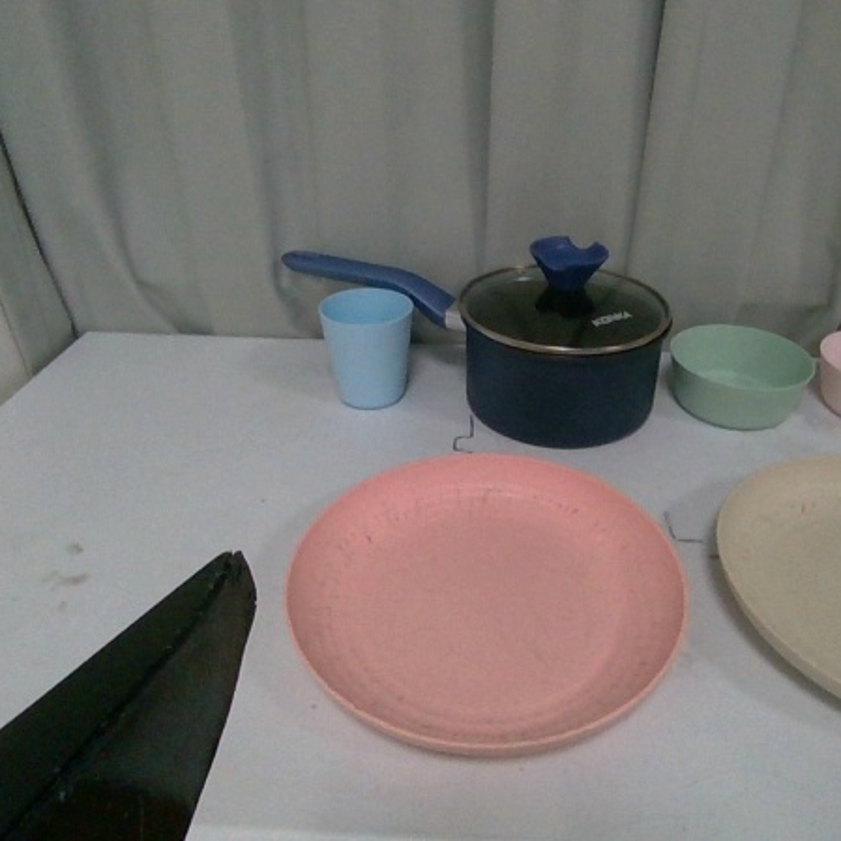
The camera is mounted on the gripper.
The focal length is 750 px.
(1) Say how far the tool tip is from the pink plate at <487, 602>.
Solution: about 351 millimetres
